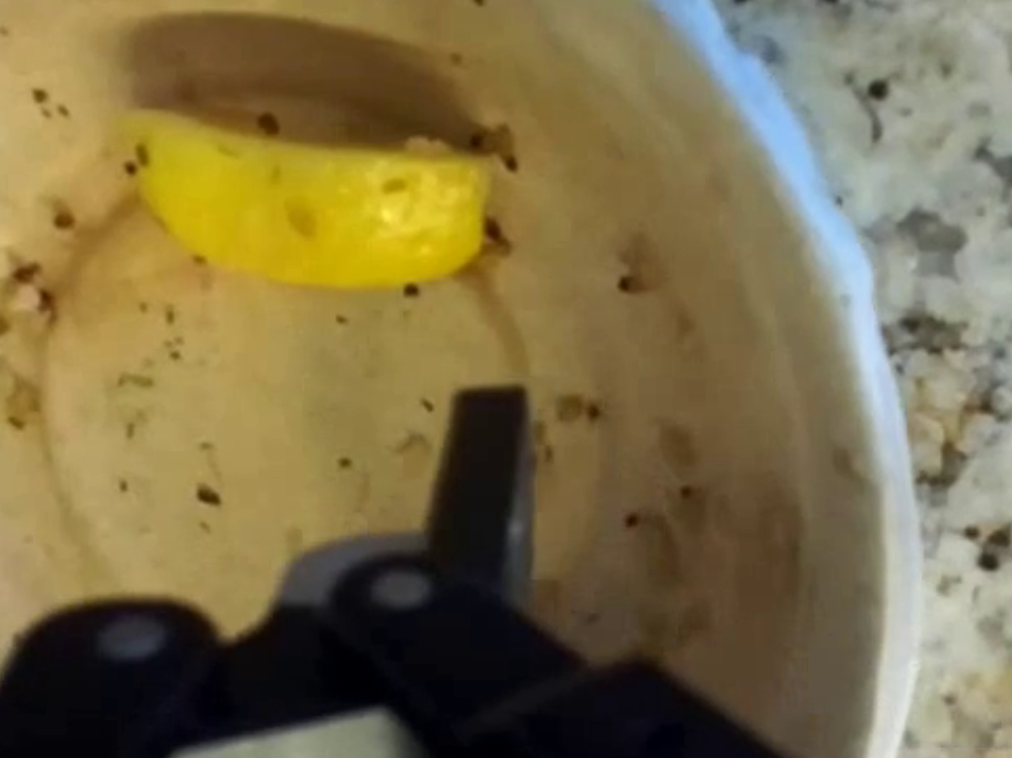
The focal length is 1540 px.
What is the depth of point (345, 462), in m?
0.250
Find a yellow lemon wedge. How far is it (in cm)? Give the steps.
Position in the image: (315, 215)
Opposite edges: (136, 184), (484, 234)
Apparent size = √((484 - 136)² + (234 - 184)²) = 352 px
Actual size ≈ 5.3 cm
Depth = focal length × actual size / apparent size = 1540 × 5.3 / 352 = 23.2 cm
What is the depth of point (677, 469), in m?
0.230
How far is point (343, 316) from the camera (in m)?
0.243
